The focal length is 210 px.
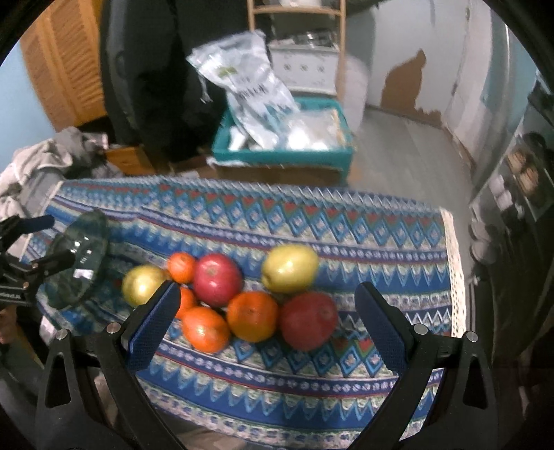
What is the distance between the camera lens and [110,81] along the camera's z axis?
0.443 meters

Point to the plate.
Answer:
(81, 263)

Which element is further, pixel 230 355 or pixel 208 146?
pixel 208 146

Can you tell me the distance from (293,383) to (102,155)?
4.104ft

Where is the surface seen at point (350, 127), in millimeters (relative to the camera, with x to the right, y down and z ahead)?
(454, -529, 1025)

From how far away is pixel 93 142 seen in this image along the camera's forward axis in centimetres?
73.1

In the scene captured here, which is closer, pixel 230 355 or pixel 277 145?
pixel 230 355

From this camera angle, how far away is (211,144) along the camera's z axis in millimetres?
874

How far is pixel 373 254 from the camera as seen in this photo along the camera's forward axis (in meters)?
0.313

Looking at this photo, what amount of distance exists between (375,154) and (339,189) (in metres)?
0.850

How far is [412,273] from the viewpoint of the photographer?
0.281 meters

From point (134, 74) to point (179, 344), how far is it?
0.648 meters

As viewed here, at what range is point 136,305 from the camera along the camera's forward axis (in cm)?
24.4

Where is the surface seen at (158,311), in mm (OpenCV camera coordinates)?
(-51, 40, 84)

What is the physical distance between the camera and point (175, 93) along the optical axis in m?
0.536

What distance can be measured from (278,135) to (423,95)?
1407mm

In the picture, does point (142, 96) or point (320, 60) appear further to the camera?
point (320, 60)

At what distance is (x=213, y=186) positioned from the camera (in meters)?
0.390
